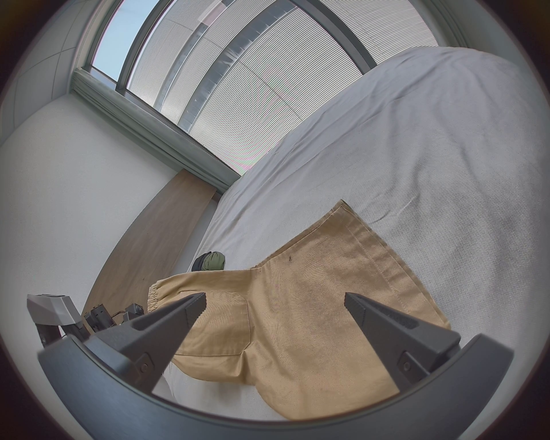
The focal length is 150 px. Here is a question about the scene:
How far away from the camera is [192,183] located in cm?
123.0

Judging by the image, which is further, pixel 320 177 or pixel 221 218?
pixel 221 218

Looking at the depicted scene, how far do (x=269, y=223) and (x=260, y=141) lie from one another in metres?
1.003

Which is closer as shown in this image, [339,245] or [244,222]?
[339,245]

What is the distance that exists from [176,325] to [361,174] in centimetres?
32.0

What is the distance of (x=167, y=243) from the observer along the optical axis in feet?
2.837

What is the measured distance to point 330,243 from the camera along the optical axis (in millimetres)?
218

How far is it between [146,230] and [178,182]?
1.715ft

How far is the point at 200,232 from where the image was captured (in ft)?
3.602

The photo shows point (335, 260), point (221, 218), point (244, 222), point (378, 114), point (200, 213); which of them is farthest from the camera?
point (200, 213)

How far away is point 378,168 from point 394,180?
0.044 m

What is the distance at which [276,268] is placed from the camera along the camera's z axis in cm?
28.2

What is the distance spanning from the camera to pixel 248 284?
1.013 feet

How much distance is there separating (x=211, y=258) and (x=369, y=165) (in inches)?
21.79

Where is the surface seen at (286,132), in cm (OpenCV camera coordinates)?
(9.2, -70.4, 109.3)

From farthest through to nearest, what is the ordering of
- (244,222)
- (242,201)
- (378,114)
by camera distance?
1. (242,201)
2. (244,222)
3. (378,114)

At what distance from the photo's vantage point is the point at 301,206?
0.342 m

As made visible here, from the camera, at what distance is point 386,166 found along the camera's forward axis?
0.695ft

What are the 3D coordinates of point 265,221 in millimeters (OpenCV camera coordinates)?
(-25, 3, 434)

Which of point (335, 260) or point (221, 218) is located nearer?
point (335, 260)

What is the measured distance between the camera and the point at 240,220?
1.977 ft

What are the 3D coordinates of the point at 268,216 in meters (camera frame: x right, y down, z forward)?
(-0.019, -0.010, 0.440)

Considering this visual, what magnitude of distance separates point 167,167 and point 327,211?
1523mm
